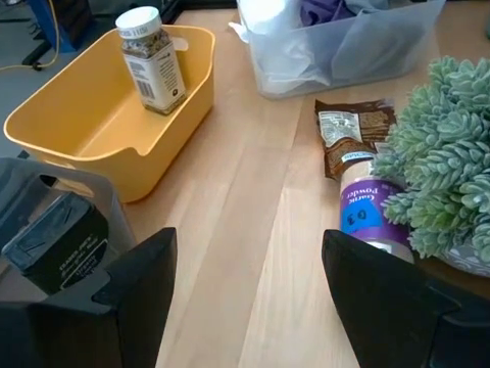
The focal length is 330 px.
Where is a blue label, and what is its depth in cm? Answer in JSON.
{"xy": [361, 215], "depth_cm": 22.2}
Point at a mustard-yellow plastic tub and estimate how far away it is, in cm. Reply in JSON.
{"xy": [82, 124], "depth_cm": 37.6}
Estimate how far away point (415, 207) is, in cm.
17.3
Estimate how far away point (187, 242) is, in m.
0.284
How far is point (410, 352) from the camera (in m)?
0.064
